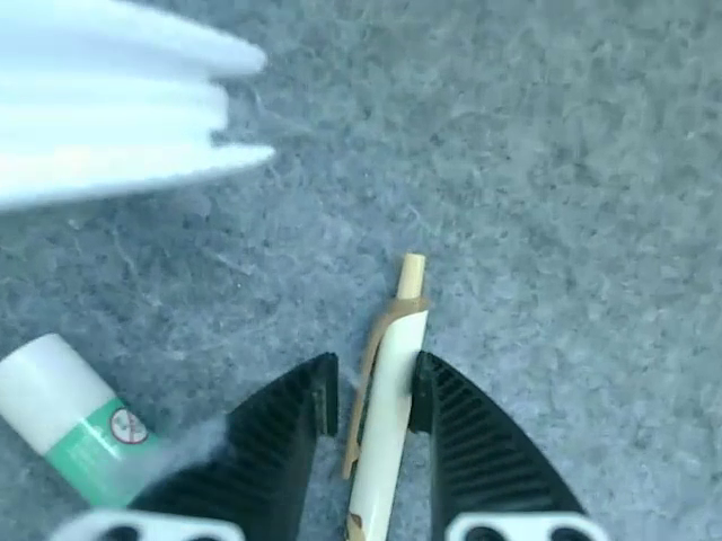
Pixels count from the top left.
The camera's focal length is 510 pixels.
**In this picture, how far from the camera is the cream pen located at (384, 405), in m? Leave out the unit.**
0.126

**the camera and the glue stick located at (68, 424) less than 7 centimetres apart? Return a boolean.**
false

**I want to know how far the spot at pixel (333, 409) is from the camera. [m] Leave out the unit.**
0.124

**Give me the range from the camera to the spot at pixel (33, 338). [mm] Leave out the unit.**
132

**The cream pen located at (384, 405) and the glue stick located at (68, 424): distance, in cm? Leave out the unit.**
7.3

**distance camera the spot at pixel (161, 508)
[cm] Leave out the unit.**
7.6

